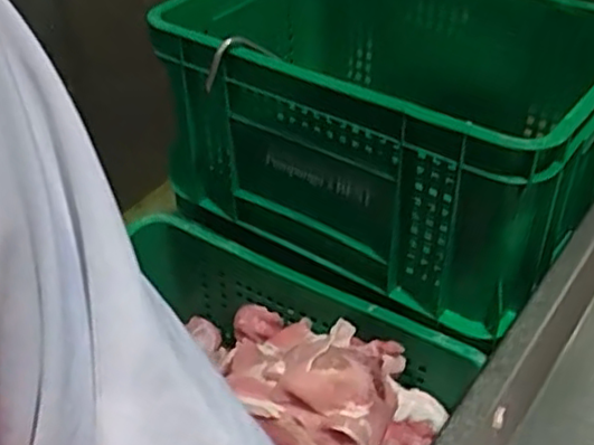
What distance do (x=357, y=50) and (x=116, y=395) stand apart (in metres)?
0.923

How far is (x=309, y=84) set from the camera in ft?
2.507

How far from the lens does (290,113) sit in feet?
2.677

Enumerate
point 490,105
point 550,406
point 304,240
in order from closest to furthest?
point 550,406 < point 304,240 < point 490,105

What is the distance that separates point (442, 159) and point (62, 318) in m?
0.519

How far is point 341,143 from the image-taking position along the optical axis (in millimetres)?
796

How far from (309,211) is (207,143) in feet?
0.518

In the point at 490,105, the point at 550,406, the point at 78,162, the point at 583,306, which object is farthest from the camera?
the point at 490,105

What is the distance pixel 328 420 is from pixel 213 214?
35.0 cm

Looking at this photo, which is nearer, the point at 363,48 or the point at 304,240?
the point at 304,240

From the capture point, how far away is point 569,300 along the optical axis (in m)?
0.746

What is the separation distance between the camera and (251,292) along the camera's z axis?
3.179ft

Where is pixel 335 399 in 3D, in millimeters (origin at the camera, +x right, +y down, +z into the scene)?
(39, 180, 754)

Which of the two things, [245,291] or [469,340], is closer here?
[469,340]

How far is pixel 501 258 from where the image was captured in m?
0.806

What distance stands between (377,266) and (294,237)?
0.115 meters

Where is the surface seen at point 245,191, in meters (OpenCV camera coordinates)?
(-0.064, -0.039, 0.930)

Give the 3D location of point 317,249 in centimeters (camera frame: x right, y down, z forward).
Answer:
(2.5, 3.3, 90.7)

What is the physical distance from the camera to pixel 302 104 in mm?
794

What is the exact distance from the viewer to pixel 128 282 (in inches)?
11.19

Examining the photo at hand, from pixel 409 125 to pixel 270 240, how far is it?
0.293 m

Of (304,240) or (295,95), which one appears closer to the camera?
(295,95)

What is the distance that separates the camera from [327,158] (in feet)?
2.707
